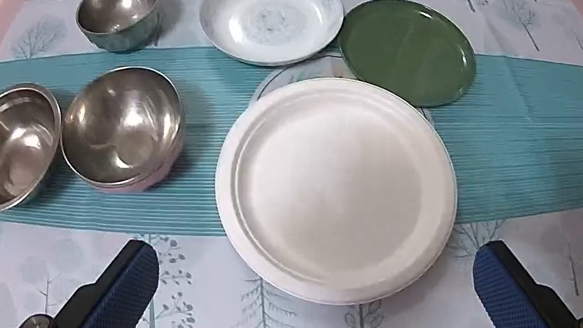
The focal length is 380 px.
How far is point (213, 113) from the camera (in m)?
0.40
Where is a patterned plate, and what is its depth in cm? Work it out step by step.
Pixel: (279, 82)
Opposite edges: (260, 84), (345, 63)
Size in the image = √((345 − 260)² + (84 − 63)²) = 88 px
True size ≈ 10.4 cm
Depth = focal length × true size ÷ size in the image = 380 × 10.4 ÷ 88 = 44.9 cm
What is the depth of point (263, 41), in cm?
45.2
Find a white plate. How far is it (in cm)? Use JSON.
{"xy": [337, 192], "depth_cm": 36.8}
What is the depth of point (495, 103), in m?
0.45
